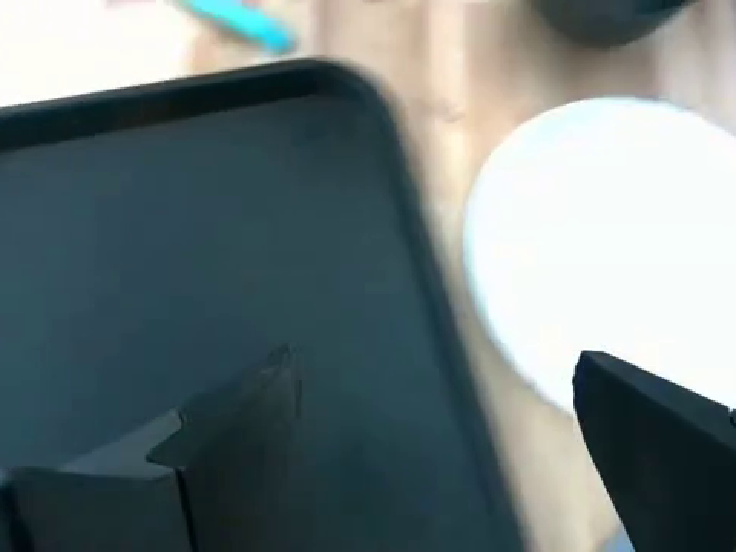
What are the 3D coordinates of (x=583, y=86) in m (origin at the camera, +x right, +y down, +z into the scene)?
(0.207, -0.182, 0.467)

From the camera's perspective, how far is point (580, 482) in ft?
1.226

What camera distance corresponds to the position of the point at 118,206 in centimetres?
43.5

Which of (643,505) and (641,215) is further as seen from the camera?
(641,215)

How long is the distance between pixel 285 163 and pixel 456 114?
16.1cm

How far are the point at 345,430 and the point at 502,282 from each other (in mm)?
173

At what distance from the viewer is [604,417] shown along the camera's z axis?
3.48 inches

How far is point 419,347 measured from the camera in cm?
40.4

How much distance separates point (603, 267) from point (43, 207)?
479 millimetres

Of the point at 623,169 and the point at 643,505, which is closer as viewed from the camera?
the point at 643,505

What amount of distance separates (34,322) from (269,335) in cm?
18.1

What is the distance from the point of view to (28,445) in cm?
36.4

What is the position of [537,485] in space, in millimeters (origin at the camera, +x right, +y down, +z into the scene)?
(130, 161, 372)

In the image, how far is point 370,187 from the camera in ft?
1.480

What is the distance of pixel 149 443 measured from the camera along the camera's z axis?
2.53 inches

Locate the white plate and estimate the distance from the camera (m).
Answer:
(635, 252), 0.425 m

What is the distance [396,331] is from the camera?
0.407 meters

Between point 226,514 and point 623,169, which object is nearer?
point 226,514
